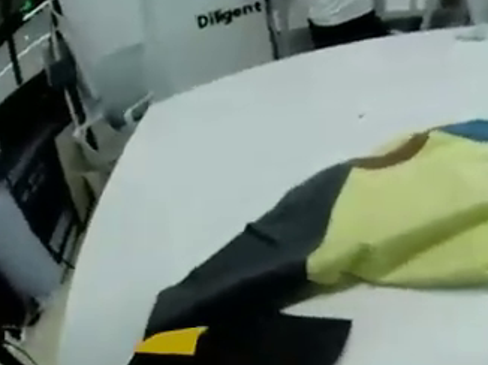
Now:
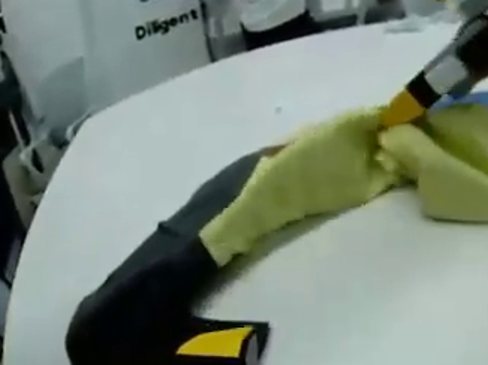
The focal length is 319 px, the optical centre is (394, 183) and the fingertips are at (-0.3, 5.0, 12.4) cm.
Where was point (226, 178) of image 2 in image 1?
[317, 186]
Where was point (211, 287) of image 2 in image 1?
[299, 289]
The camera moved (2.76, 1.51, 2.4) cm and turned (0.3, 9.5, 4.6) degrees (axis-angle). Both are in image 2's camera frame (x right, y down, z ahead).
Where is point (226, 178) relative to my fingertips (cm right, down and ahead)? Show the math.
Match in image 1: (317, 186)
Lens distortion: too large to triangulate
Depth ≈ 29.3 cm
Right of the camera ≈ -17.1 cm
Down from the camera ≈ -0.5 cm
Offset = (right, down, depth) − fingertips = (-17.1, -0.5, 29.3) − (-0.3, 5.0, 12.4) = (-16.8, -5.5, 16.9) cm
If I closed now, would that point be between the fingertips? no
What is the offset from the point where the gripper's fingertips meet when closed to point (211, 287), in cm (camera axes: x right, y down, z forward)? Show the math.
Match in image 1: (299, 289)
Lens distortion: too large to triangulate
Depth ≈ 20.0 cm
Right of the camera ≈ -13.6 cm
Down from the camera ≈ 7.8 cm
Offset = (right, down, depth) − fingertips = (-13.6, 7.8, 20.0) − (-0.3, 5.0, 12.4) = (-13.3, 2.8, 7.6) cm
If I closed now, would that point be between the fingertips? no
